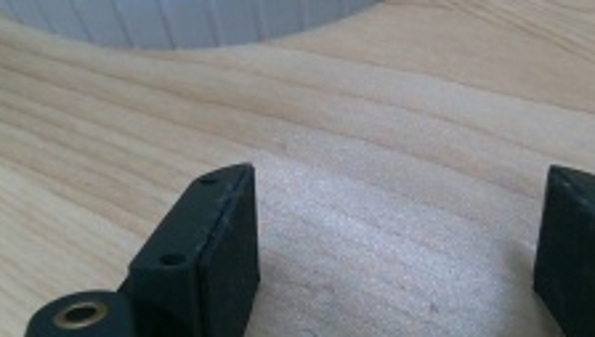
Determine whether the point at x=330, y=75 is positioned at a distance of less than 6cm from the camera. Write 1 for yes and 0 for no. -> 0
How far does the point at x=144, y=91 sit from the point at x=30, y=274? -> 4.6cm.
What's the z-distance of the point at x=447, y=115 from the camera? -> 12.4cm.
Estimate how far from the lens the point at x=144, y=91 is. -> 13.4cm.
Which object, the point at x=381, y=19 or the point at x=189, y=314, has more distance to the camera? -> The point at x=381, y=19.
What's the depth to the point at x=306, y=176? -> 11.9cm.
